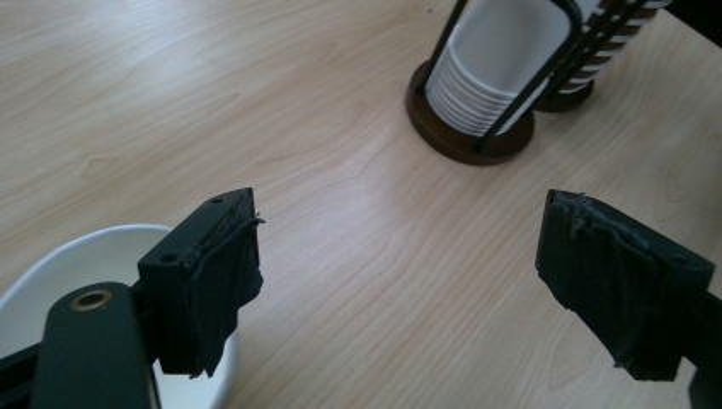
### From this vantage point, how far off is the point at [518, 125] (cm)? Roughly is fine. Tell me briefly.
Relative to the camera, the point at [518, 125] sits at a depth of 29 centimetres.

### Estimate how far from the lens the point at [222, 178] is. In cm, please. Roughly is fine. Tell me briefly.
The point at [222, 178] is at a depth of 24 centimetres.

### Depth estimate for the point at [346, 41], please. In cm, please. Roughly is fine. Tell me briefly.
The point at [346, 41] sits 32 centimetres from the camera.

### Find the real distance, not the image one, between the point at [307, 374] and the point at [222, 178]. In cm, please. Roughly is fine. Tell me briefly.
Straight-line distance, the point at [307, 374] to the point at [222, 178]: 13 centimetres.

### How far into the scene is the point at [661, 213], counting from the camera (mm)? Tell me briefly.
The z-distance from the camera to the point at [661, 213] is 296 millimetres.

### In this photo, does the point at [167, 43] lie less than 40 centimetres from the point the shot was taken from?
Yes.

